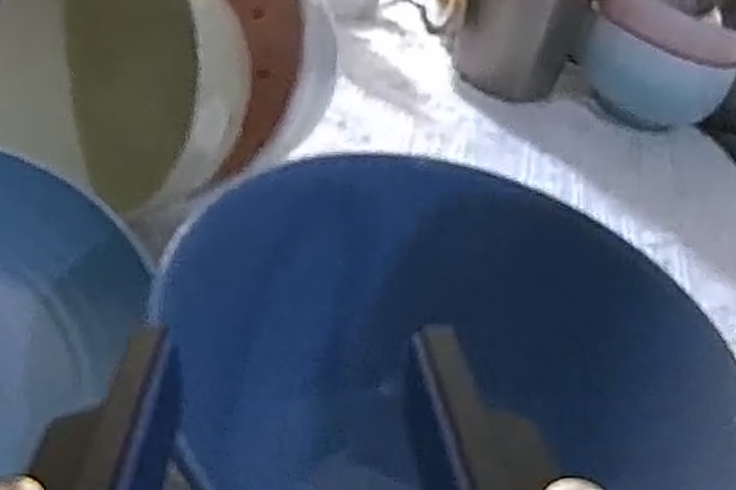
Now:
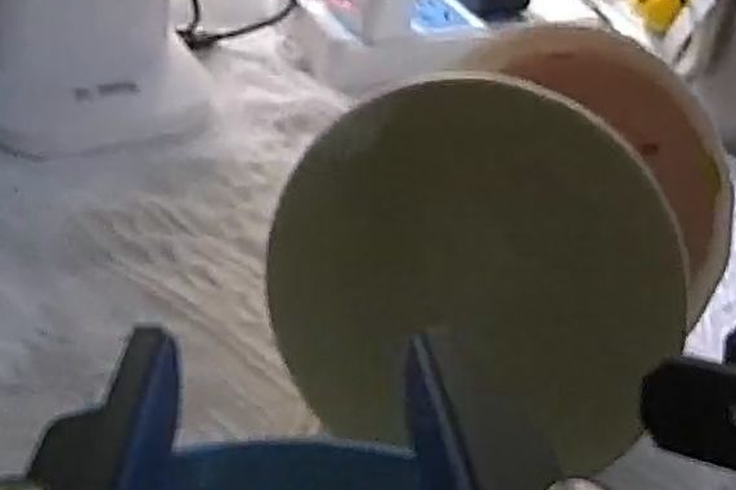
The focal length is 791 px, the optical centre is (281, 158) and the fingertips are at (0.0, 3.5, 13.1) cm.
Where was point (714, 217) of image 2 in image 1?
[302, 67]
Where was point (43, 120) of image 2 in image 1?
out of view
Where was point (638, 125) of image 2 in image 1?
out of view
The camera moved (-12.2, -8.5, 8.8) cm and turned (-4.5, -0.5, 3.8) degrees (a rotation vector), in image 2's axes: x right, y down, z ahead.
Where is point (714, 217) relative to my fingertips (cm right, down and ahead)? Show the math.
Same point in image 1: (302, 67)
Lens distortion: too large to triangulate
Depth by eye: about 20.3 cm
Right of the camera: about 12.5 cm
Down from the camera: about 1.7 cm
Offset = (right, down, depth) - fingertips = (12.5, 1.7, 20.3) - (0.0, 3.5, 13.1) = (12.5, -1.8, 7.2) cm
Would closing now pinch that exact spot? no
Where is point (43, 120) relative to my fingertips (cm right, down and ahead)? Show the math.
Same point in image 1: out of view, so can't triangulate
Depth by eye: about 30.3 cm
Right of the camera: about -9.5 cm
Down from the camera: about -1.5 cm
Offset = (right, down, depth) - fingertips = (-9.5, -1.5, 30.3) - (0.0, 3.5, 13.1) = (-9.5, -5.0, 17.2) cm
Would closing now pinch that exact spot? no
